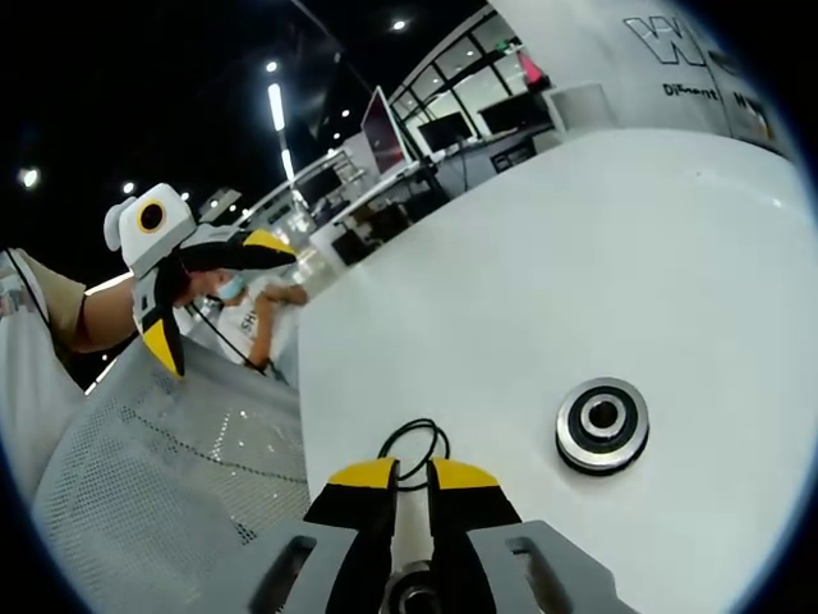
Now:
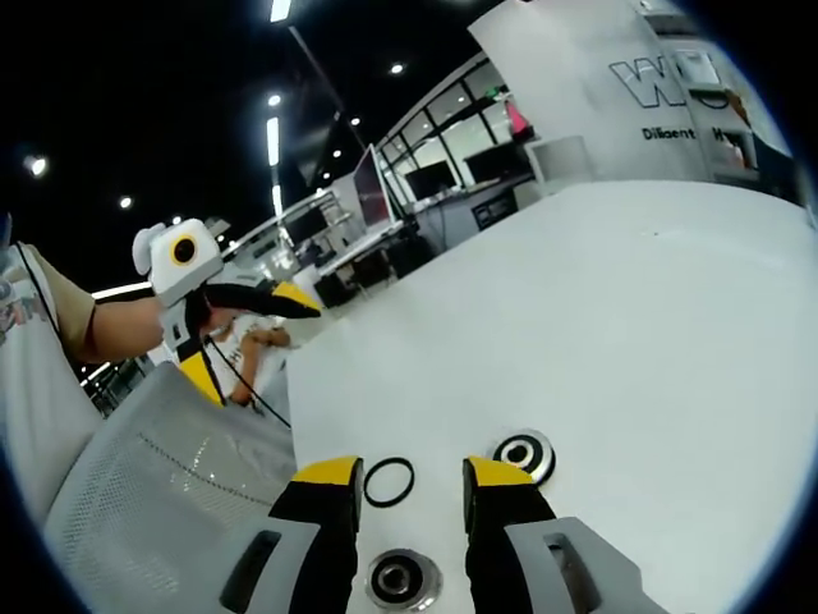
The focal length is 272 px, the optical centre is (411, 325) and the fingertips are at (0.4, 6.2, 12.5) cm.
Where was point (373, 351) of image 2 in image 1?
[389, 296]
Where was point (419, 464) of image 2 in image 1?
[453, 431]
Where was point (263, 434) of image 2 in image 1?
[266, 399]
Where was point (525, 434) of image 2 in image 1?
[609, 386]
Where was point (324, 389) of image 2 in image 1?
[334, 343]
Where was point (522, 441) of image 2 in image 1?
[608, 396]
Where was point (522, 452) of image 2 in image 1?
[609, 411]
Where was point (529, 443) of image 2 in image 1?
[619, 398]
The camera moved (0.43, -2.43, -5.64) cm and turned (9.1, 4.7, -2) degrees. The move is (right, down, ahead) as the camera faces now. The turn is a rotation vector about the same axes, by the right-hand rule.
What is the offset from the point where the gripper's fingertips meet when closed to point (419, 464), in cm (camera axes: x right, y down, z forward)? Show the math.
Match in image 1: (453, 431)
Lens distortion: too large to triangulate
Depth ≈ 18.9 cm
Right of the camera ≈ 0.6 cm
Down from the camera ≈ 10.7 cm
Offset = (right, down, depth) − fingertips = (0.6, 10.7, 18.9) − (0.4, 6.2, 12.5) = (0.2, 4.5, 6.4) cm
Between the fingers? no
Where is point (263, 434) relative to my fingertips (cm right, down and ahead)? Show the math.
Match in image 1: (266, 399)
Lens distortion: too large to triangulate
Depth ≈ 28.2 cm
Right of the camera ≈ -18.3 cm
Down from the camera ≈ 13.5 cm
Offset = (right, down, depth) − fingertips = (-18.3, 13.5, 28.2) − (0.4, 6.2, 12.5) = (-18.7, 7.3, 15.7) cm
Between the fingers? no
